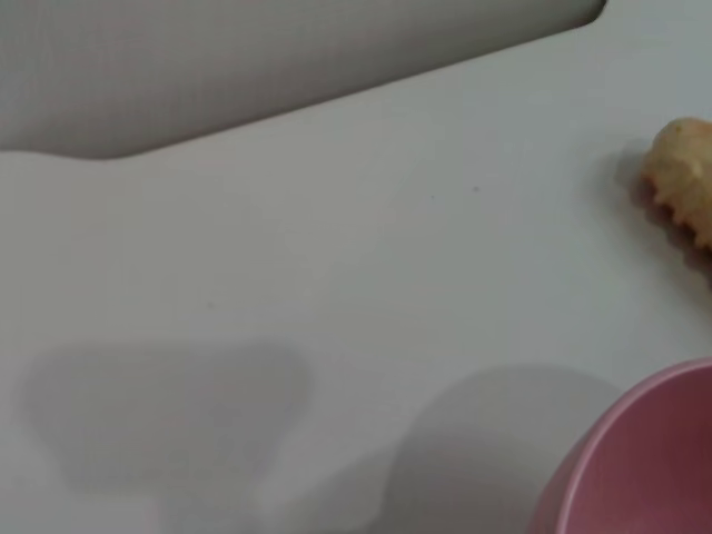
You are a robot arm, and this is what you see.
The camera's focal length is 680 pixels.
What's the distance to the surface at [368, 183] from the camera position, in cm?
33.2
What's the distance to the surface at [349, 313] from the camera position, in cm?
29.0
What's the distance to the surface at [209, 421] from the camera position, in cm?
25.6
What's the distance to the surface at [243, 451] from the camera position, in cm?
25.2
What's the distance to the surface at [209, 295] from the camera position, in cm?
28.5
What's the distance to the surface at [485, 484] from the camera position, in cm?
26.0
